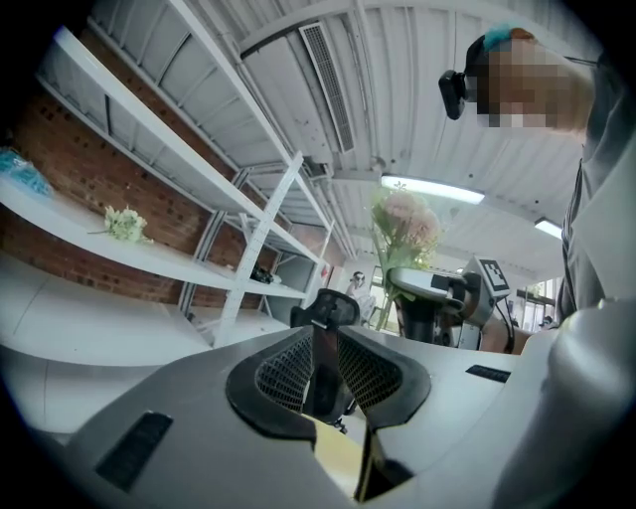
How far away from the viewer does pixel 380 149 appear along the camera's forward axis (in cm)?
151.1

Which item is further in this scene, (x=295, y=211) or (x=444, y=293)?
(x=295, y=211)

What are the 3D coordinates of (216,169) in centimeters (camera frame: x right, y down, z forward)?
(-87.4, -69.9, 99.8)

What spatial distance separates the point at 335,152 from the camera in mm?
1851

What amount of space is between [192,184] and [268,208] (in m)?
0.46

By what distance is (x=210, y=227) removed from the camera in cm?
104.7

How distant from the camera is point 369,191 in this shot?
2.41 m

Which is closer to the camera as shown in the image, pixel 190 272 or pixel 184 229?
pixel 190 272

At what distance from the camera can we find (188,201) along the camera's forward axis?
884 millimetres

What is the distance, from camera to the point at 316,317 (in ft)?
2.46

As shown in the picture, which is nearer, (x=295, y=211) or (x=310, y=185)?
(x=295, y=211)

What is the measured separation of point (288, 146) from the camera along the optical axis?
1487 millimetres

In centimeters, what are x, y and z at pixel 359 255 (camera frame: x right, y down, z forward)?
(142.5, 8.8, 558.1)

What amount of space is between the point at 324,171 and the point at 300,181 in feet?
3.15

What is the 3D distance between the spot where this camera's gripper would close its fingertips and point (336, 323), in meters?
0.67

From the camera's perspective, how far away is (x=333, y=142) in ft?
4.77

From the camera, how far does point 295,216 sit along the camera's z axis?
5.932ft

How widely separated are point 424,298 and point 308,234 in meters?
2.59

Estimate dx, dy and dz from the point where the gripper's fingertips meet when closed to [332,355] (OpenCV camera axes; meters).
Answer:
(0.048, 0.472, 0.576)

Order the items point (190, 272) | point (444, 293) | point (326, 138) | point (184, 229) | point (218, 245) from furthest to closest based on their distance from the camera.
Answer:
point (326, 138), point (218, 245), point (184, 229), point (190, 272), point (444, 293)

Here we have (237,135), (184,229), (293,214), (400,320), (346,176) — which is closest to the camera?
(400,320)

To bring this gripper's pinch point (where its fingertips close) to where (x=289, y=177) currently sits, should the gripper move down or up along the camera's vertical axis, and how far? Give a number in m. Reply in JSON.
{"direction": "up", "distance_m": 0.574}

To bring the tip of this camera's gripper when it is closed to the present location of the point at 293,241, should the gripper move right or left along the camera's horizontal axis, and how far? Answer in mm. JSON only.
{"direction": "left", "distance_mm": 232}

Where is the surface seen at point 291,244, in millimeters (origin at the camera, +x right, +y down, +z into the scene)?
(-238, -77, 1178)

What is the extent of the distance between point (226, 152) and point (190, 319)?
1395 millimetres

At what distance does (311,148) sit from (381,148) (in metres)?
0.85

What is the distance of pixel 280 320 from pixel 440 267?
5.25 metres
